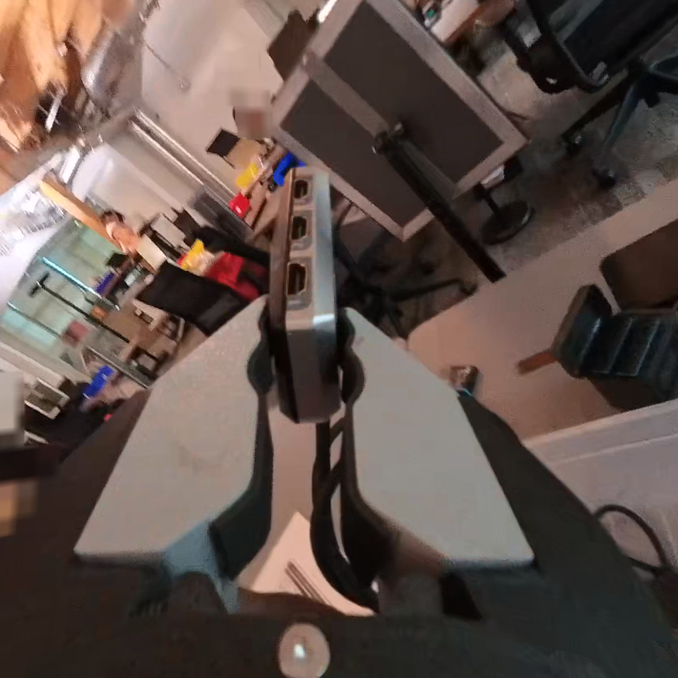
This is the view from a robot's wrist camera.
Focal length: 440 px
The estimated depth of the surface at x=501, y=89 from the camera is 306.3 centimetres.
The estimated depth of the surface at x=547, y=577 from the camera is 6.3 centimetres.
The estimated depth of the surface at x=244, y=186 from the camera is 429.4 centimetres.
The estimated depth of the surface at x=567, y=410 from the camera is 43.6 centimetres.
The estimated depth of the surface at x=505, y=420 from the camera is 47.8 centimetres.
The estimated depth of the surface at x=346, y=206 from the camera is 161.5 centimetres.
